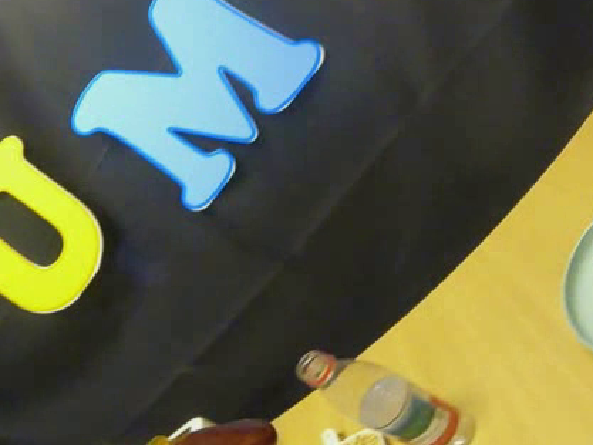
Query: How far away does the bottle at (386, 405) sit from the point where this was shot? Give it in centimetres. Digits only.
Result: 36.6
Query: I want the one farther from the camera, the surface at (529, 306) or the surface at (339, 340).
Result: surface at (339, 340)
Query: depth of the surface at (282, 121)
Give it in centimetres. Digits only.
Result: 68.8
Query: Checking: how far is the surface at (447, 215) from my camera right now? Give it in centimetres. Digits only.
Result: 72.8
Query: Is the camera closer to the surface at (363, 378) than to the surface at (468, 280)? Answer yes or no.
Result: Yes.
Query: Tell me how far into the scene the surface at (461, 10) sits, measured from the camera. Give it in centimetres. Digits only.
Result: 59.4
